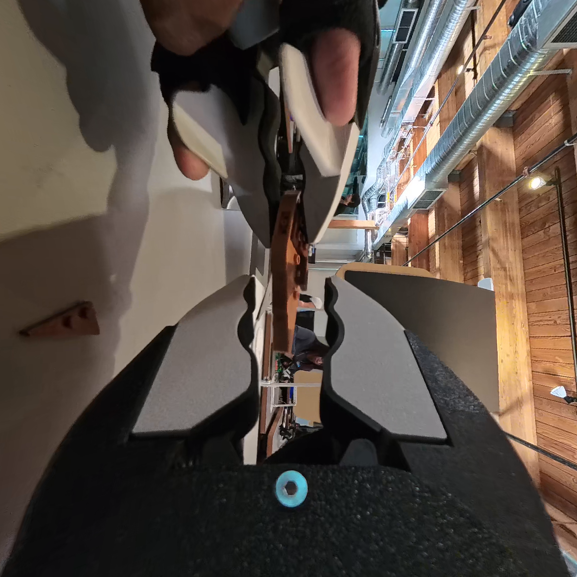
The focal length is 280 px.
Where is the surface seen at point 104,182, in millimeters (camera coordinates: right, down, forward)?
(-83, -48, 128)

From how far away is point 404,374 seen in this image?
0.252ft

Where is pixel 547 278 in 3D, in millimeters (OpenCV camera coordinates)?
(2747, -97, 2883)

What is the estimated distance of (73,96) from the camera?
111 millimetres

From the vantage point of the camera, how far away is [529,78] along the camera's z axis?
2.463m

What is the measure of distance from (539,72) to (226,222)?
351.6cm

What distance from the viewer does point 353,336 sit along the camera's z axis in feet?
0.295

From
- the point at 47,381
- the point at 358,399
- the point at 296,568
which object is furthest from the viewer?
the point at 47,381

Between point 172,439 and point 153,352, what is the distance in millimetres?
30

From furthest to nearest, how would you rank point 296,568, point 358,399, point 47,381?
1. point 47,381
2. point 358,399
3. point 296,568

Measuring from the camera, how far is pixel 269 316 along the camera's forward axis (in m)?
0.629

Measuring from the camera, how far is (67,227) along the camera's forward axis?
0.357 feet

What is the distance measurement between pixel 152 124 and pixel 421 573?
210mm

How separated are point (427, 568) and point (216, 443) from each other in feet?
0.137

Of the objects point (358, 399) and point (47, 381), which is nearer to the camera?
point (358, 399)

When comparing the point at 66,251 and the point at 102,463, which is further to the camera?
the point at 66,251

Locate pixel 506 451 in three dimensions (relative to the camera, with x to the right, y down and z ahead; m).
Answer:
(0.048, 0.036, 0.059)

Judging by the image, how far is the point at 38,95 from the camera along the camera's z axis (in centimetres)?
9.7

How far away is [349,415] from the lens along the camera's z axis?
6.7 centimetres

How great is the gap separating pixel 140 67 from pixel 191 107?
0.071 meters

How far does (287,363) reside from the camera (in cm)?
212.4

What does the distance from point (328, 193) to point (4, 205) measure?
113mm

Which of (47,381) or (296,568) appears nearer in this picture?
(296,568)
